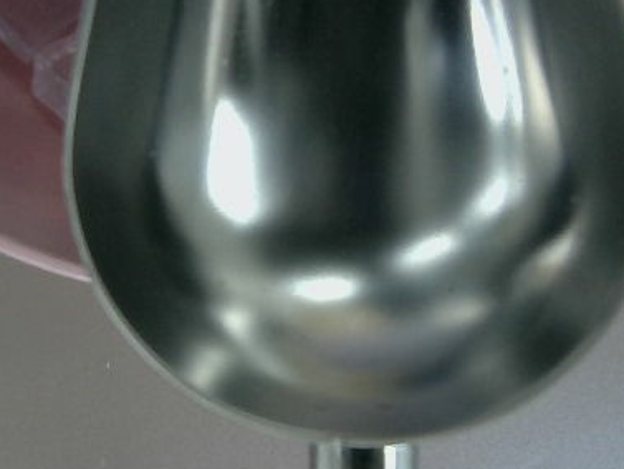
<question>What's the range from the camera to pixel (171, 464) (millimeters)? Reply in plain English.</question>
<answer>Pixel (171, 464) appears at a camera distance of 283mm.</answer>
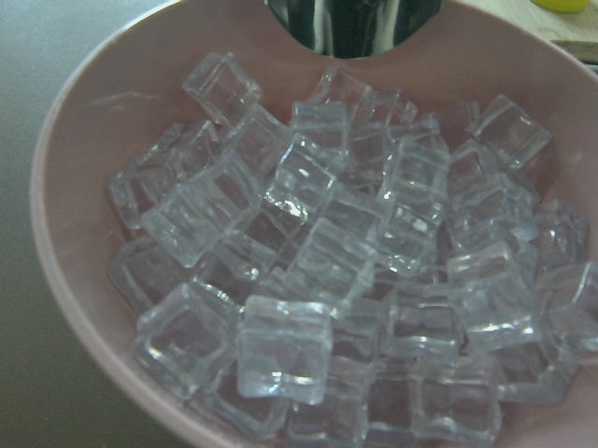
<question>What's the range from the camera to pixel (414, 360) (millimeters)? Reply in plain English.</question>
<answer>Pixel (414, 360) appears at a camera distance of 145mm.</answer>
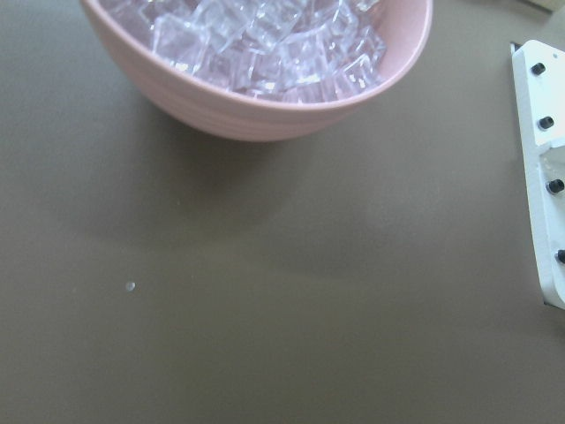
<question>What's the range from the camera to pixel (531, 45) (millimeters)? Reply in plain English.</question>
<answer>Pixel (531, 45) appears at a camera distance of 382mm.</answer>
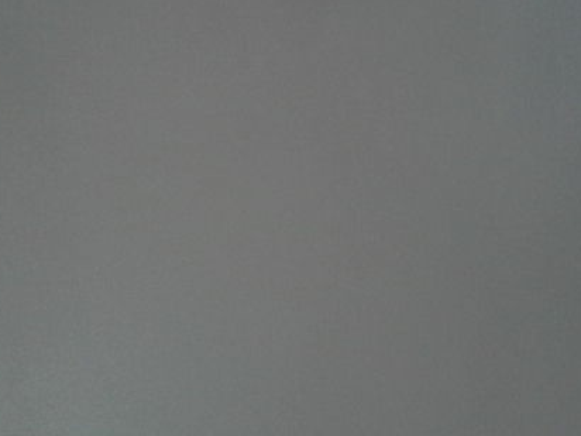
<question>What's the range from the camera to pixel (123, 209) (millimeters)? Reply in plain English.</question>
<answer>Pixel (123, 209) appears at a camera distance of 347mm.</answer>
